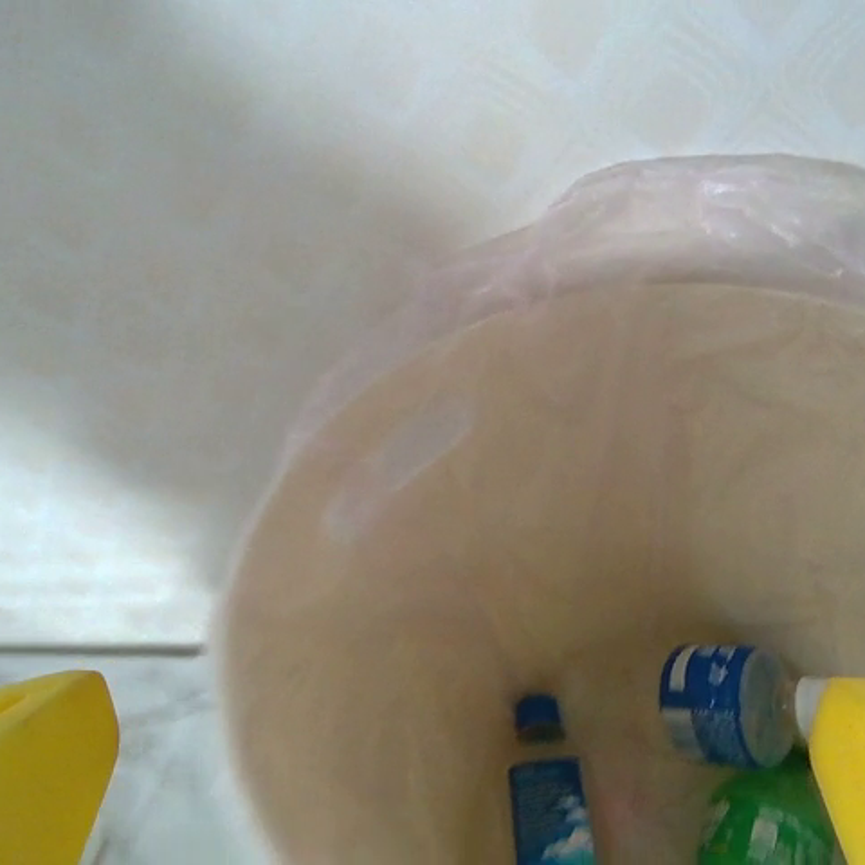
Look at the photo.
(1) If this picture were rotated 90 degrees counterclockwise, which of the blue-labelled bottle near (727, 703) or the green bottle near (763, 835) would be further left?
Options: the blue-labelled bottle | the green bottle
Solution: the blue-labelled bottle
(2) If you cropped rows off the top of the photo one at a time, which of the green bottle near (763, 835) or the blue-labelled bottle near (727, 703) would disappear first?
Options: the green bottle | the blue-labelled bottle
Solution: the blue-labelled bottle
(3) If I widen the canvas only on the side where the green bottle near (763, 835) lies relative to the gripper, do I extend the left or right edge?
Options: left | right
Solution: right
